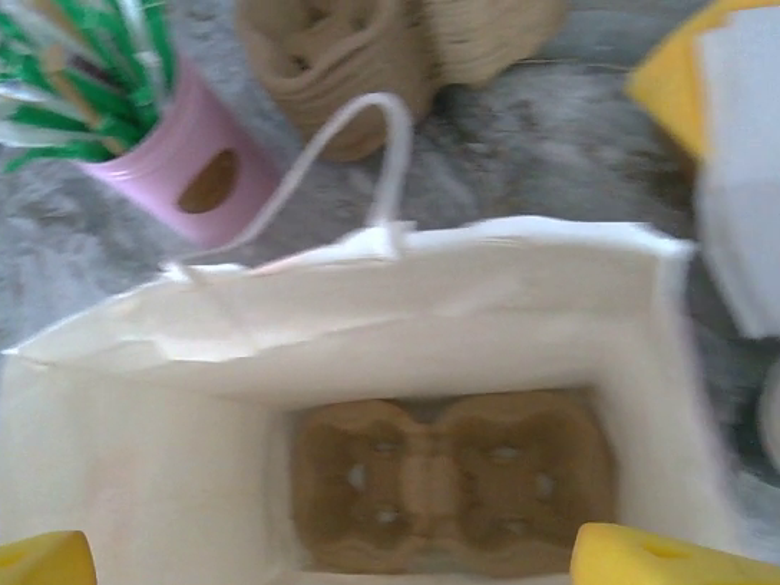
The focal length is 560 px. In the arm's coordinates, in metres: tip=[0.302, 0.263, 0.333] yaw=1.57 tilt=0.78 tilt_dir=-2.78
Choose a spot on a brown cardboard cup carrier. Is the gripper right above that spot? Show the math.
Brown cardboard cup carrier: at (455, 479)
Spot straight below the gripper: (484, 513)
Gap right in the image ≈ -0.016 m
Gap up in the image ≈ 0.021 m
Image right, in the arm's axes = (cos(yaw), sin(yaw)) = (cos(1.57), sin(1.57)) = (0.001, 1.000)
Image up, in the arm's axes = (-sin(yaw), cos(yaw)) = (-1.000, 0.001)
Move = gap right × image right + gap up × image up = -0.016 × (0.001, 1.000) + 0.021 × (-1.000, 0.001) = (-0.021, -0.016) m
Goal = tip + move = (0.302, 0.263) + (-0.021, -0.016) = (0.281, 0.247) m
Length of the move = √((-0.021)² + (-0.016)²) = 0.026 m
Lined up (within 0.02 m)? 0.026 ≥ 0.02, so no
